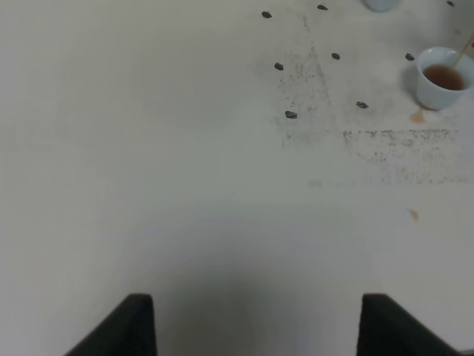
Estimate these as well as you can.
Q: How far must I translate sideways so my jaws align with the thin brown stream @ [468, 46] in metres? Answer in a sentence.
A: The lateral move that lines the hand up with the thin brown stream @ [468, 46] is 0.202 m right.
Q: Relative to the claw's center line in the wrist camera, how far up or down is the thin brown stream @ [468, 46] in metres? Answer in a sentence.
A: The up/down offset of the thin brown stream @ [468, 46] from the tool axis, in the gripper frame, is 0.024 m up.
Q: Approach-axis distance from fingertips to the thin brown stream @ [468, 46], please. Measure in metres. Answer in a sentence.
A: The approach-axis offset between the TCP and the thin brown stream @ [468, 46] is 0.364 m.
